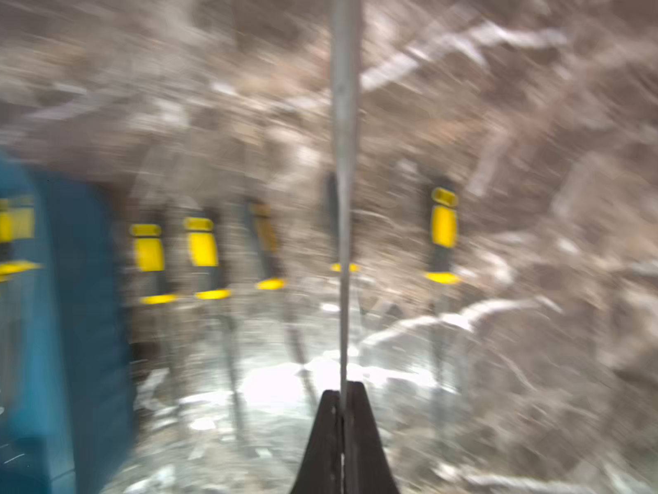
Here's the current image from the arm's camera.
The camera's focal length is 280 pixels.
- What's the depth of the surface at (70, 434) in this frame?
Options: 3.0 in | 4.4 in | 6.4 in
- 6.4 in
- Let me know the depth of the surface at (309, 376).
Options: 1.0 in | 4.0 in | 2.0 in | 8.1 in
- 8.1 in
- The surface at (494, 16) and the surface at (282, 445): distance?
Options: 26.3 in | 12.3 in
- 12.3 in
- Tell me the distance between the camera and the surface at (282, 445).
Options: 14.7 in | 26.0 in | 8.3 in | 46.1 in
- 8.3 in
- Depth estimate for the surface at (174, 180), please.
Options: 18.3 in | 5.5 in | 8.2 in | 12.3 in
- 8.2 in
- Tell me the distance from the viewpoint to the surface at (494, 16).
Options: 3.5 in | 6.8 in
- 6.8 in
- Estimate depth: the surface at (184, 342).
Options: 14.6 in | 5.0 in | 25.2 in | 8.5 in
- 8.5 in
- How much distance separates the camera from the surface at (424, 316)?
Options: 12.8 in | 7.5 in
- 7.5 in
